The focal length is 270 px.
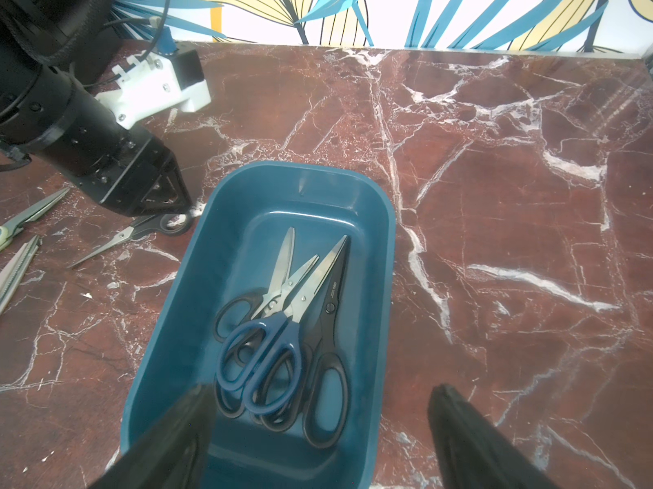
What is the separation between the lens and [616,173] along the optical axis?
1.045 feet

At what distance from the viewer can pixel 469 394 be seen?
0.24 meters

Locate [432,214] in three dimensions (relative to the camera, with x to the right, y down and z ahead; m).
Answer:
(0.116, -0.031, 0.306)

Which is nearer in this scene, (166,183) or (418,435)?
(418,435)

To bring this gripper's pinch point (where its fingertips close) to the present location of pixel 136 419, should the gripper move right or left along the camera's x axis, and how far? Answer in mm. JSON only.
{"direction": "left", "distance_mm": 125}

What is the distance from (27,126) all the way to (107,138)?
0.04 m

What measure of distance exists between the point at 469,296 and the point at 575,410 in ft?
0.36

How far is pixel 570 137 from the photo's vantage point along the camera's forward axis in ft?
1.12

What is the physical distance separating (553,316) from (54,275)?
0.51 m

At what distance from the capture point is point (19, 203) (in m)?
0.33

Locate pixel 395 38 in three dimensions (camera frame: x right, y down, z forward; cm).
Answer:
(11.2, -31.4, 44.7)

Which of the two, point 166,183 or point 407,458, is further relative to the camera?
point 166,183

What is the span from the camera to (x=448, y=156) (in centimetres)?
33.7

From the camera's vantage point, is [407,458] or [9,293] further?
[9,293]

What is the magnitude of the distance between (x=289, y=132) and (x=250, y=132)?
5.4 cm

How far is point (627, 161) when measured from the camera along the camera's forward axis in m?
0.33

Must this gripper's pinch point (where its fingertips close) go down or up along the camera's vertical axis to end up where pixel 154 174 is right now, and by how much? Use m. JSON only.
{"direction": "up", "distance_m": 0.104}

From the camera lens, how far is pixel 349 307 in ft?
0.86

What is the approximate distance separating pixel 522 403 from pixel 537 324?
0.07 metres

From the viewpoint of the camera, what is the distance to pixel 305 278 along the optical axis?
0.27 meters

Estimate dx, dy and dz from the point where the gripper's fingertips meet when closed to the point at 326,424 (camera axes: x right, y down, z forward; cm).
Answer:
(0.1, 8.8, 13.0)

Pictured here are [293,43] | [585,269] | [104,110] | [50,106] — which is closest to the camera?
[50,106]

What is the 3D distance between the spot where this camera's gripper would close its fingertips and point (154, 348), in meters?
0.16

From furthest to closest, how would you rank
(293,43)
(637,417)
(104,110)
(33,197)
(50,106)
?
1. (293,43)
2. (33,197)
3. (637,417)
4. (104,110)
5. (50,106)

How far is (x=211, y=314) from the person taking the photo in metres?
0.26

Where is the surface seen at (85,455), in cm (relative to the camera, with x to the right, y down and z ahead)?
(-20.2, 16.4, 22.6)

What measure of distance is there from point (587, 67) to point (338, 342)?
0.49 metres
